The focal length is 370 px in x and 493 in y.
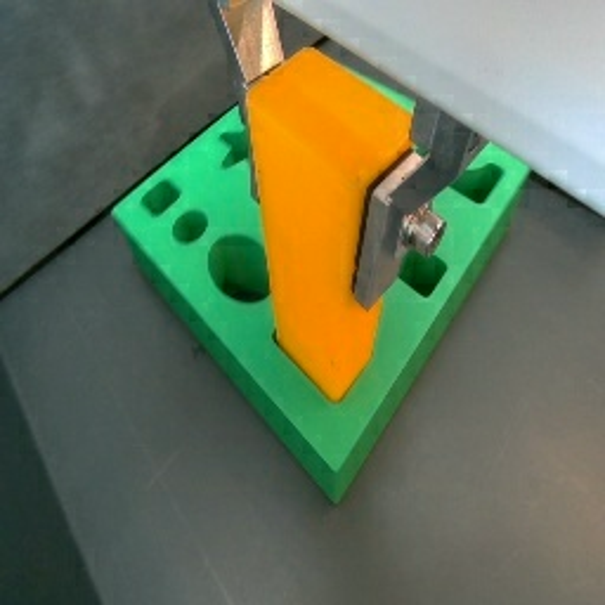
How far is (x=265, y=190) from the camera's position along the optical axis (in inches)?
5.69

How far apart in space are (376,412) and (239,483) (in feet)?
0.312

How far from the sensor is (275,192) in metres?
0.141

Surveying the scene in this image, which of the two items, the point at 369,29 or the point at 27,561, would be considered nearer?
the point at 369,29

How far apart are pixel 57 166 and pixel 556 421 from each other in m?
0.428

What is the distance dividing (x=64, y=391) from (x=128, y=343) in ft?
0.168

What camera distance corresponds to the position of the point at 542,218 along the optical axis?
311 millimetres

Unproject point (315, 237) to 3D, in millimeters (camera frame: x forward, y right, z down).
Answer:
(134, 7, -18)

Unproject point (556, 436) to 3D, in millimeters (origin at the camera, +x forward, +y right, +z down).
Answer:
(229, 163, 61)

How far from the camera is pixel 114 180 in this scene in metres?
0.362

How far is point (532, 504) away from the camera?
213 mm

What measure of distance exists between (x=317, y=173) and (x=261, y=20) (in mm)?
50

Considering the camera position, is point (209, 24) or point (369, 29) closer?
point (369, 29)

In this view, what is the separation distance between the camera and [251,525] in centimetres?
22.1

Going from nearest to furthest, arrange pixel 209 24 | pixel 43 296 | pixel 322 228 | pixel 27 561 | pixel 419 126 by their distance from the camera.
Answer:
pixel 419 126, pixel 322 228, pixel 27 561, pixel 43 296, pixel 209 24

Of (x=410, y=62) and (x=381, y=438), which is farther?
(x=381, y=438)

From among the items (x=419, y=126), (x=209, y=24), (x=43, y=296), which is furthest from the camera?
(x=209, y=24)

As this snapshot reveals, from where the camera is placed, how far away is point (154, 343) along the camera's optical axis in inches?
11.30

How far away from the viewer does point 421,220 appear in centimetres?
11.1

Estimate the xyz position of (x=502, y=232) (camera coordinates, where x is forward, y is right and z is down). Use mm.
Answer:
(292, 164, -43)

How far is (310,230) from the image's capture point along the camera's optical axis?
0.135 metres

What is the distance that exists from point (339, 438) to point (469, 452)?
0.096 m

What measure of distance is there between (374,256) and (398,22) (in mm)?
58
